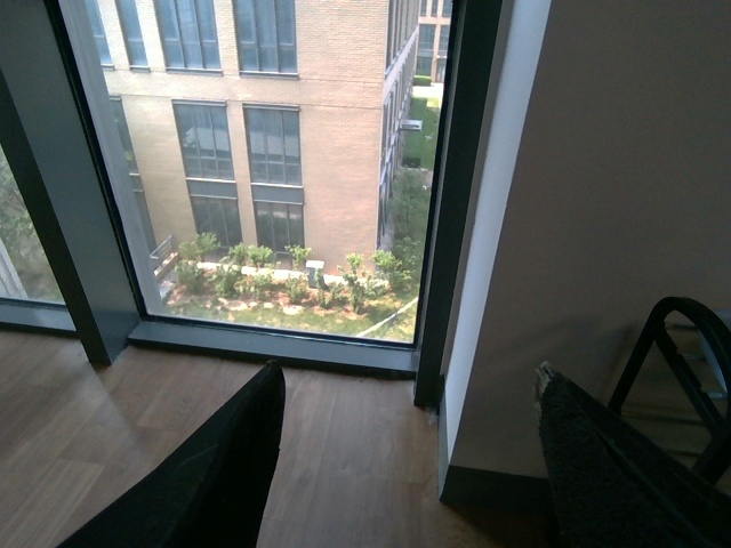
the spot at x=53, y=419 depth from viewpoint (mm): 972
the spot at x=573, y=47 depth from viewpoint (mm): 404
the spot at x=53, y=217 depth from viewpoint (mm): 878
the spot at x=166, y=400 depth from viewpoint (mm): 1024
